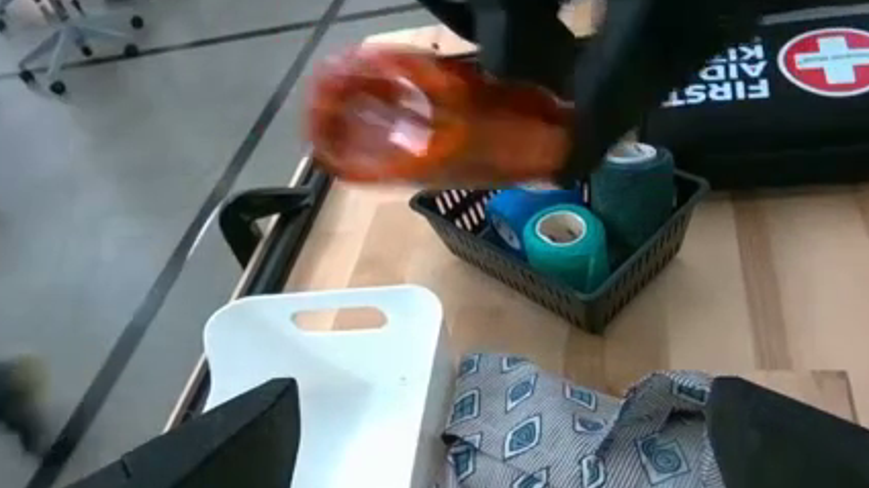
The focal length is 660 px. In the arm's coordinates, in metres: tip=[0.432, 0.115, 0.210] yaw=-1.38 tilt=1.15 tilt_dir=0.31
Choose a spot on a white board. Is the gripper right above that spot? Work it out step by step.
White board: at (336, 464)
Spot straight below the gripper: below the picture
Offset right in the picture ~ -0.133 m
Offset up in the picture ~ 0.125 m
Picture right, in the arm's axes = (cos(yaw), sin(yaw)) = (cos(-1.38), sin(-1.38)) = (0.190, -0.982)
Picture up, in the arm's axes = (-sin(yaw), cos(yaw)) = (0.982, 0.190)
Move = offset right * picture right + offset up * picture up = -0.133 * (0.190, -0.982) + 0.125 * (0.982, 0.190) = (0.097, 0.154) m
Goal = tip + move = (0.432, 0.115) + (0.097, 0.154) = (0.529, 0.269) m
Length of the move = sqrt(0.097**2 + 0.154**2) = 0.182 m
Lined up (within 0.02 m)? 0.182 >= 0.02, so no
